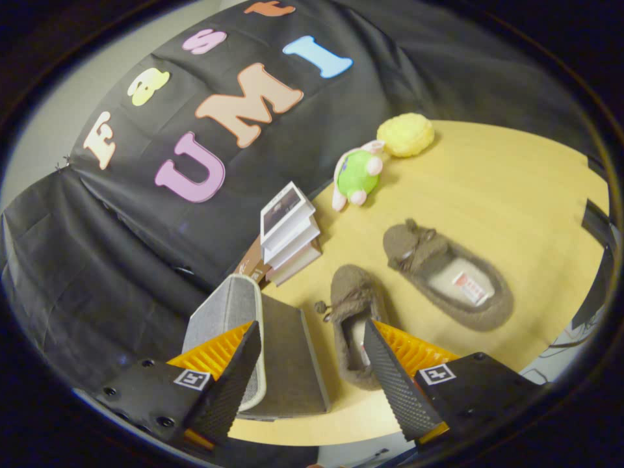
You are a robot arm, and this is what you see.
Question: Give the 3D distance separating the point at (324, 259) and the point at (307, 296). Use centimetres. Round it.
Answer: It's about 11 cm.

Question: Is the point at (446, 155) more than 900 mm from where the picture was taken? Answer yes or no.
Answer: no

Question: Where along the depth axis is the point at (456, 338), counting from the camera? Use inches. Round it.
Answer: The point at (456, 338) sits about 7 in away.

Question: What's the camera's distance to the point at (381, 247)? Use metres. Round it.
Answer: It's about 0.39 m away.

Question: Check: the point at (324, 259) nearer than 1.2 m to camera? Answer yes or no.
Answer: yes

